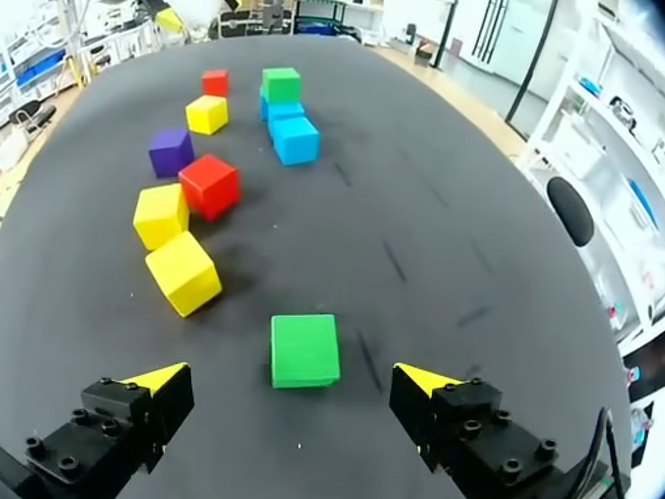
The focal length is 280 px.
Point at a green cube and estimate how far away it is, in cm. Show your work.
Pixel: (303, 339)
Endpoints: (303, 316), (306, 387)
Span in the image = √((306 − 303)² + (387 − 316)²) = 71 px
Physical span ≈ 3.2 cm
Depth = focal length × physical span / span in the image = 280 × 3.2 / 71 = 12.6 cm
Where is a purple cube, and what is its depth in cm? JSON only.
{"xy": [172, 152], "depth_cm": 18.8}
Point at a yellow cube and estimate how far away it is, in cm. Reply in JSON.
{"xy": [181, 266], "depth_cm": 13.2}
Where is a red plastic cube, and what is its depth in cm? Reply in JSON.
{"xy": [210, 181], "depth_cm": 16.6}
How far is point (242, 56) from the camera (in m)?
0.400
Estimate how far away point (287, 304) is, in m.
0.160
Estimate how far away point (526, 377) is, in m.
0.142
